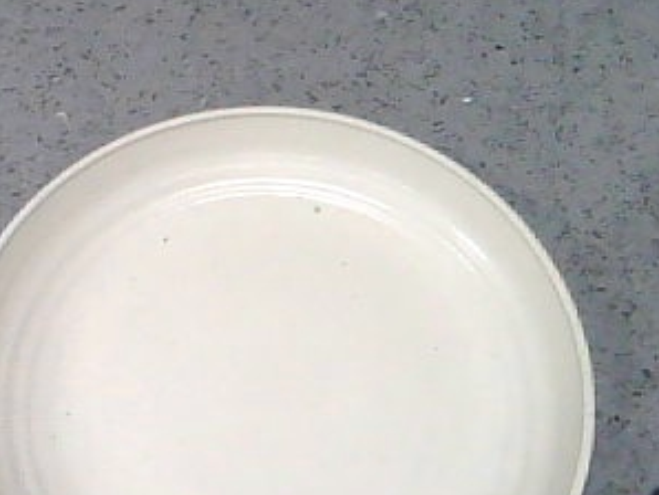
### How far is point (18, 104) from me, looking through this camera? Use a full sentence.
The camera sees point (18, 104) at a depth of 41 centimeters.

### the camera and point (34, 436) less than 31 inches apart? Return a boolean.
true

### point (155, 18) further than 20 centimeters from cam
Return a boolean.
true

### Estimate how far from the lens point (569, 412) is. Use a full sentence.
In this image, the depth of point (569, 412) is roughly 33 centimeters.

